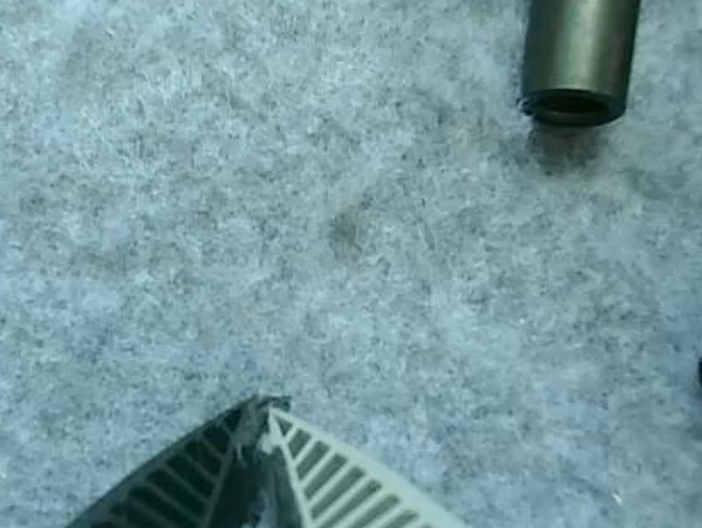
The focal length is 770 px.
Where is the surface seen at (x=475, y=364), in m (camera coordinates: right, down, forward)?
(0.022, 0.018, 0.136)

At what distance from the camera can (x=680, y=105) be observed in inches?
5.68

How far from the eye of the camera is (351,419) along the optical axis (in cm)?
13.5

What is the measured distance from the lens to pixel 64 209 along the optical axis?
139 mm

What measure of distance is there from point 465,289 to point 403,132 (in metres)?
0.03

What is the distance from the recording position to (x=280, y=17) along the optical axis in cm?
14.5

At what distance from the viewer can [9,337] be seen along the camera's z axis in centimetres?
13.6

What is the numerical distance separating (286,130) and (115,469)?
6.8 centimetres

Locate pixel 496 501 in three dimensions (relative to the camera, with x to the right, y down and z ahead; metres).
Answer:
(0.025, 0.041, 0.133)

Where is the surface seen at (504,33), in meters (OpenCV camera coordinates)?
(0.028, -0.042, 0.145)

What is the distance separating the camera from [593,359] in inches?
5.40

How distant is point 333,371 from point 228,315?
22 mm

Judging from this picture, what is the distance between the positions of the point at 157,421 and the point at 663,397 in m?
0.09

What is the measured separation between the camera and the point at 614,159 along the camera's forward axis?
0.468ft

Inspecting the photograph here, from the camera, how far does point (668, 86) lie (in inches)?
5.70

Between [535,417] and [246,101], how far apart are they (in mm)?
77

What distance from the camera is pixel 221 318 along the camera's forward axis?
0.14 metres

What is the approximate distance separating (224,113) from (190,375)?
0.158ft
